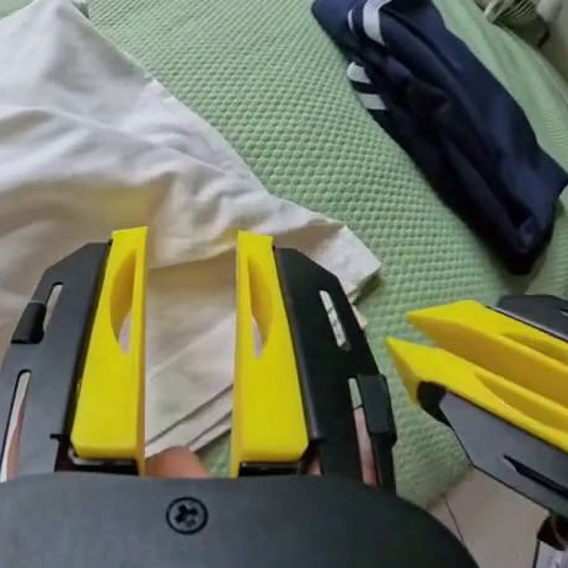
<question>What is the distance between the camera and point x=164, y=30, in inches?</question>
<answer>Approx. 10.0 in</answer>
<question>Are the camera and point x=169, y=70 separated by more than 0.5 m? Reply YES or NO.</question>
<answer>NO</answer>
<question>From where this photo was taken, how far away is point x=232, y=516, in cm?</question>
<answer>Approx. 5.0 cm</answer>
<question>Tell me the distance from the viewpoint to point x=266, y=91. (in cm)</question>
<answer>Approx. 25.9 cm</answer>
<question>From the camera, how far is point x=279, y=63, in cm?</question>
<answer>Approx. 27.4 cm</answer>
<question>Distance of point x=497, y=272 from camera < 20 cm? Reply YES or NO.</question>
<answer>NO</answer>
